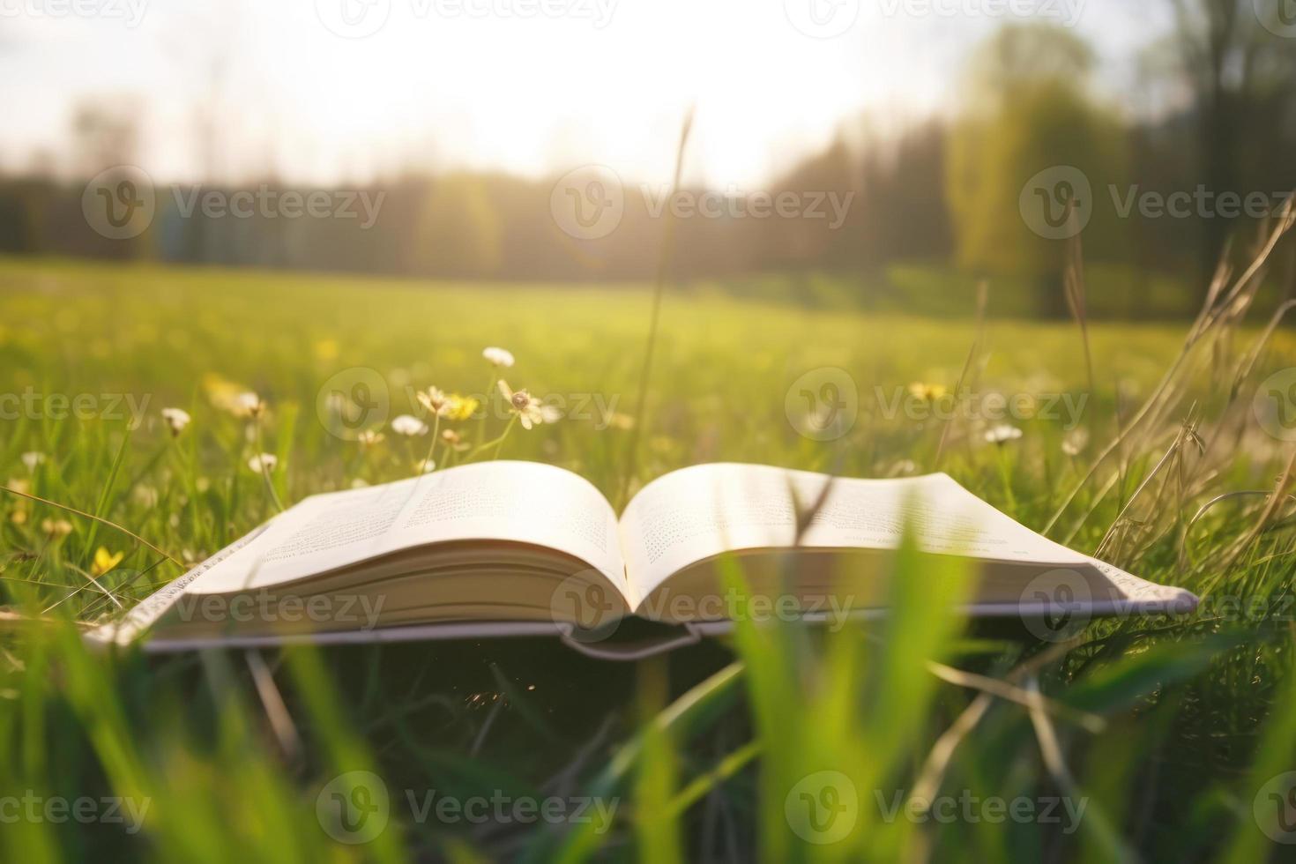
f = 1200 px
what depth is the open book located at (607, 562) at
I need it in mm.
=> 336
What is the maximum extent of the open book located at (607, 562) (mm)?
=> 300
